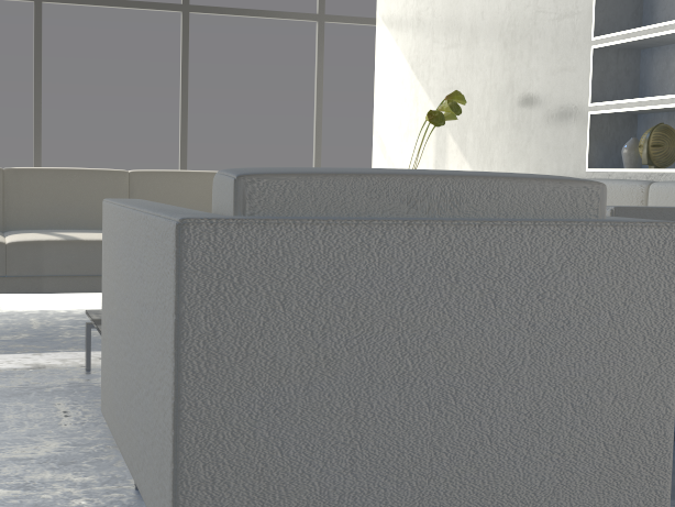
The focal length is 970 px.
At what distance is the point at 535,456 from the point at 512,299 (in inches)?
8.9

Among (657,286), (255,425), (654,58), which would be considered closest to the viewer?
(255,425)

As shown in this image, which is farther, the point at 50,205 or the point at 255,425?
the point at 50,205

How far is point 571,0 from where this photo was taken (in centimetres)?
395

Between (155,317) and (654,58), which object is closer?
(155,317)

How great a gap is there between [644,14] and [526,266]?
284cm

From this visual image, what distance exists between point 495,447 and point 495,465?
0.09 feet

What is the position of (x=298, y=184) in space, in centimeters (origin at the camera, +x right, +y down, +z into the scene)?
(-5, -9, 130)

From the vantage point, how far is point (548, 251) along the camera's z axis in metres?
1.37

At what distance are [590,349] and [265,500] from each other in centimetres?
51

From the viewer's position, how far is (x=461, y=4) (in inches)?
190

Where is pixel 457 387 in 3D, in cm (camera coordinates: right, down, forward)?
(16, 18, 133)

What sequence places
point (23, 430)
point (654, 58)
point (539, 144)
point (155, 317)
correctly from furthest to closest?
point (539, 144)
point (654, 58)
point (23, 430)
point (155, 317)

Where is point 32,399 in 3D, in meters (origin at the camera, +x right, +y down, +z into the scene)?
(-0.86, 0.41, 2.71)

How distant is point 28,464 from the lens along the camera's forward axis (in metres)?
2.11

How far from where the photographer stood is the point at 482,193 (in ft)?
4.58

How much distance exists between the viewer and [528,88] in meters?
4.25

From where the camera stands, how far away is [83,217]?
444 cm

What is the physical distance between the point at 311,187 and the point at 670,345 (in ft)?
1.90

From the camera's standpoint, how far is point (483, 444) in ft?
4.45

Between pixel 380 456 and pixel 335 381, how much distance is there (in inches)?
4.9

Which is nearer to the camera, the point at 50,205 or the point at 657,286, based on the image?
the point at 657,286

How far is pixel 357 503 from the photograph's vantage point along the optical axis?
4.26 ft
